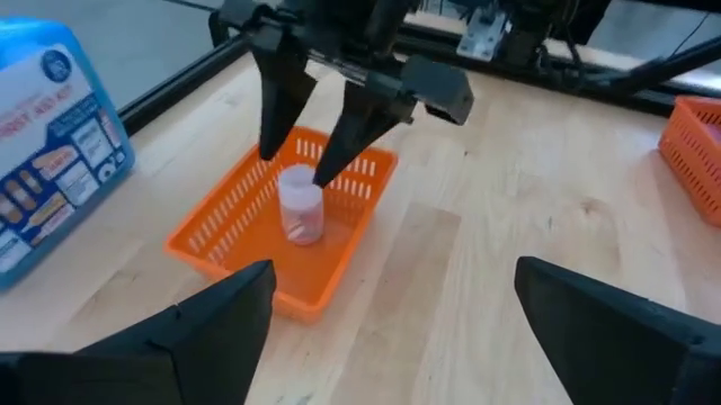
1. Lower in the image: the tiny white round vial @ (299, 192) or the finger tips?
The finger tips.
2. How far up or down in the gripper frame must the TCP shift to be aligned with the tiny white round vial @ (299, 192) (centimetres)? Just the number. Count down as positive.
2.5
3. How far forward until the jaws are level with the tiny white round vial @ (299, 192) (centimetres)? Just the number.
15.4
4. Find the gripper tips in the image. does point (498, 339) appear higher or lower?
Lower.
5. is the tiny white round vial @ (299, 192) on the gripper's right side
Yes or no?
No.
